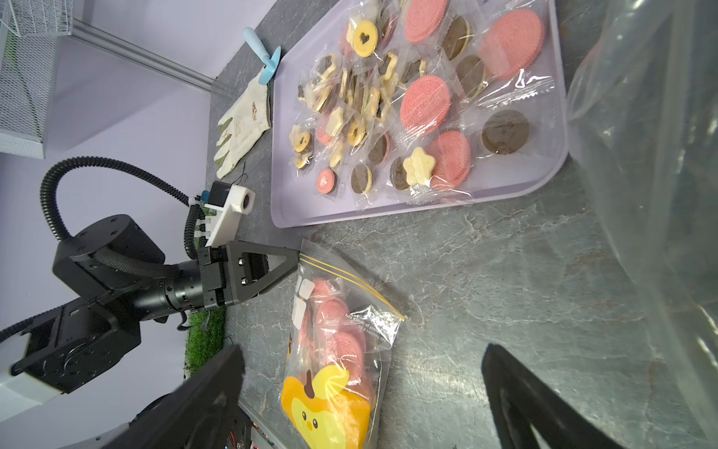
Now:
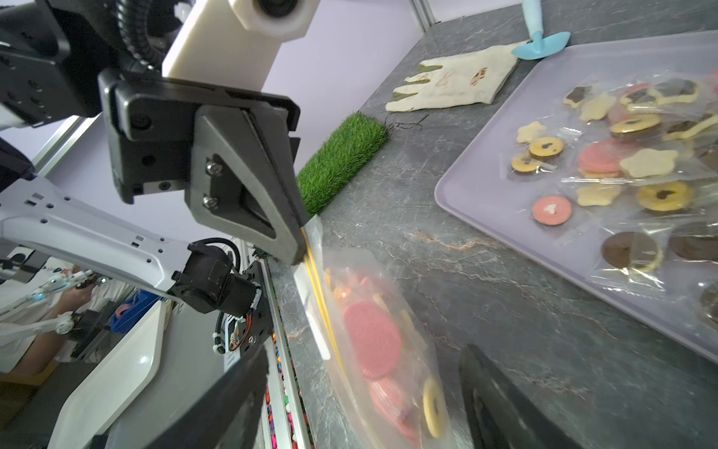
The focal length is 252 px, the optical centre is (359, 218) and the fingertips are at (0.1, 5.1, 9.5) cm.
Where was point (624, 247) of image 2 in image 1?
[355, 179]
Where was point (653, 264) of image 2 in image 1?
[369, 179]
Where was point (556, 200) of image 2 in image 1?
[323, 173]
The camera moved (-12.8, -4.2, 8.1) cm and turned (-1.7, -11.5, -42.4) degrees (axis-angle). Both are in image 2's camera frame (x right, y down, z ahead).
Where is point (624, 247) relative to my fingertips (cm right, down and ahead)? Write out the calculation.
Match in image 1: (355, 179)
Lens distortion: small
Without the rotation = (355, 179) rotated by (1.7, 11.5, 42.4) degrees = (433, 197)
Shift in x = 433 − 624 = -191 px
Pixels from centre = 433 − 359 = 74 px
Depth = (focal length × move right − pixels from centre × move ahead) ÷ shift = (252 × (-12.8) − 74 × 8.1) ÷ (-191) = (-3225.6 − 599.4) ÷ (-191) = -3825 ÷ (-191) = 20.0 cm
Right of the camera = (x − centre x) × depth ÷ focal length = (624 − 359) × 20.0 ÷ 252 = 21.0 cm
Down from the camera = (y − centre y) × depth ÷ focal length = (247 − 218) × 20.0 ÷ 252 = 2.3 cm
Offset = (right, down, depth) − fingertips = (21.0, 2.3, 20.0) − (0.1, 5.1, 9.5) = (20.9, -2.8, 10.5) cm
If I closed now, would that point be between the fingertips? no
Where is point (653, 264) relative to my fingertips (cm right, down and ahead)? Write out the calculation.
Match in image 1: (369, 179)
Lens distortion: small
Without the rotation = (369, 179) rotated by (1.7, 11.5, 42.4) degrees = (444, 206)
Shift in x = 444 − 653 = -209 px
Pixels from centre = 444 − 359 = 85 px
Depth = (focal length × move right − pixels from centre × move ahead) ÷ shift = (252 × (-12.8) − 85 × 8.1) ÷ (-209) = (-3225.6 − 688.5) ÷ (-209) = -3914.1 ÷ (-209) = 18.7 cm
Right of the camera = (x − centre x) × depth ÷ focal length = (653 − 359) × 18.7 ÷ 252 = 21.8 cm
Down from the camera = (y − centre y) × depth ÷ focal length = (264 − 218) × 18.7 ÷ 252 = 3.4 cm
Offset = (right, down, depth) − fingertips = (21.8, 3.4, 18.7) − (0.1, 5.1, 9.5) = (21.7, -1.7, 9.2) cm
If I closed now, would that point be between the fingertips? no
